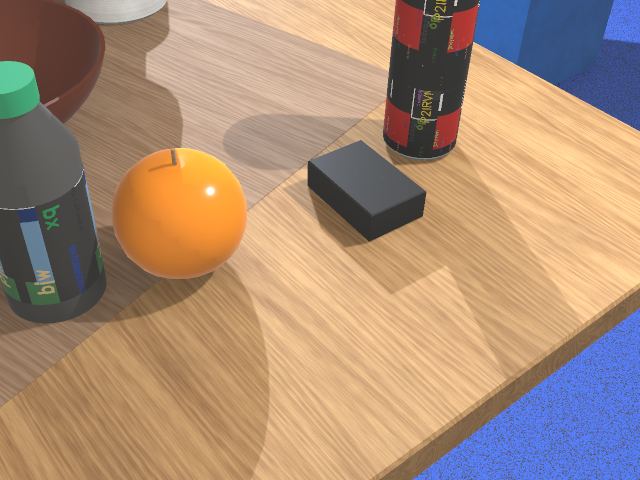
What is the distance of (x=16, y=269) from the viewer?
1.381ft

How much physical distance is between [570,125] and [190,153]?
0.307 meters

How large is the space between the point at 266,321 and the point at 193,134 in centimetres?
19.1

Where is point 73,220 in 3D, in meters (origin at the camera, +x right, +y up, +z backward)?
(-0.127, 0.010, -0.415)

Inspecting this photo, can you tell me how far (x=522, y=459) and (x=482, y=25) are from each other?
3.415 ft

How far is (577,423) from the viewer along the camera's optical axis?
1.231 meters

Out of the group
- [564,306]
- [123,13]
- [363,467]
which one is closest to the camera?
[363,467]

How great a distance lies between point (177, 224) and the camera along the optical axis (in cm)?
42.8

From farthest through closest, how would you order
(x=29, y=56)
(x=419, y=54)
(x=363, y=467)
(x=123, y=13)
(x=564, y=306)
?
(x=123, y=13)
(x=29, y=56)
(x=419, y=54)
(x=564, y=306)
(x=363, y=467)

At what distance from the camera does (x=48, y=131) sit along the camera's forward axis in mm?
389

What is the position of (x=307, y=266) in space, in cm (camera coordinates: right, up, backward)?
(-0.8, -1.6, -48.8)

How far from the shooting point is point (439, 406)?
414mm

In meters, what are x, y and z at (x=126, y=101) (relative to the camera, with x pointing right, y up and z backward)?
(-0.148, 0.106, -0.616)

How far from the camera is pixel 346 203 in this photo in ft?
1.673

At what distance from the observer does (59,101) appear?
51.7 cm

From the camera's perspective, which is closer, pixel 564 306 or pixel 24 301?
pixel 24 301

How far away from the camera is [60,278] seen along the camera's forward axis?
42.9 centimetres

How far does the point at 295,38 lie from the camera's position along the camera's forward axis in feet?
2.287

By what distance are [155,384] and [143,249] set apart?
73 mm

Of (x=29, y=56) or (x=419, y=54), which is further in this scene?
(x=29, y=56)

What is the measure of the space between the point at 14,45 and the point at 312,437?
0.413 metres

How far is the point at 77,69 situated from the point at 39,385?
28.0 cm

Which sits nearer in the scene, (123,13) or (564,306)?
(564,306)
